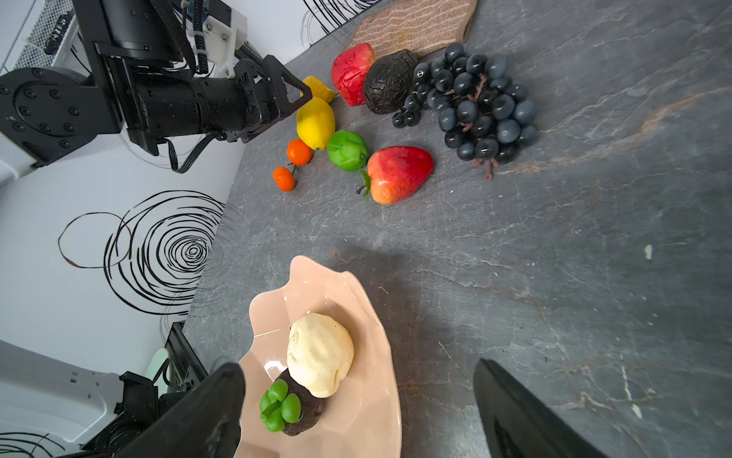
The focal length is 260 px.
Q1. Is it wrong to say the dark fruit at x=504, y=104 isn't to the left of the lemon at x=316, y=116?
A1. no

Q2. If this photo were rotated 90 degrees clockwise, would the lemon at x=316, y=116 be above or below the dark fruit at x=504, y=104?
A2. above

